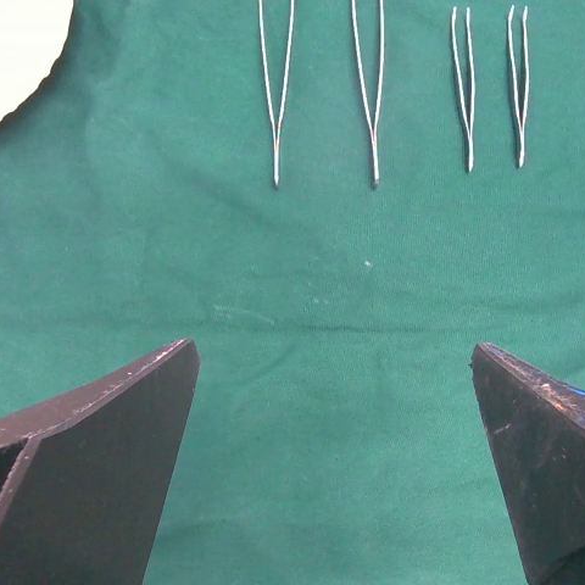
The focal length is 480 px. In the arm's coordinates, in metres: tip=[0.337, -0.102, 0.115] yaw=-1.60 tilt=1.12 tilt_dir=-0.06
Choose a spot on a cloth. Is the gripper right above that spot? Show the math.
Cloth: pixel (126, 226)
Spot straight below the gripper: (321, 377)
Offset right in the picture ≈ -0.102 m
Offset up in the picture ≈ 0.076 m
Picture right, in the arm's axes = (cos(yaw), sin(yaw)) = (cos(-1.60), sin(-1.60)) = (-0.029, -1.000)
Picture up, in the arm's axes = (-sin(yaw), cos(yaw)) = (1.000, -0.029)
Move = offset right * picture right + offset up * picture up = -0.102 * (-0.029, -1.000) + 0.076 * (1.000, -0.029) = (0.079, 0.100) m
Target = tip + move = (0.337, -0.102) + (0.079, 0.100) = (0.416, -0.002) m
Distance to move = sqrt(0.079^2 + 0.100^2) = 0.127 m
Lined up (within 0.02 m)? 0.127 >= 0.02, so no
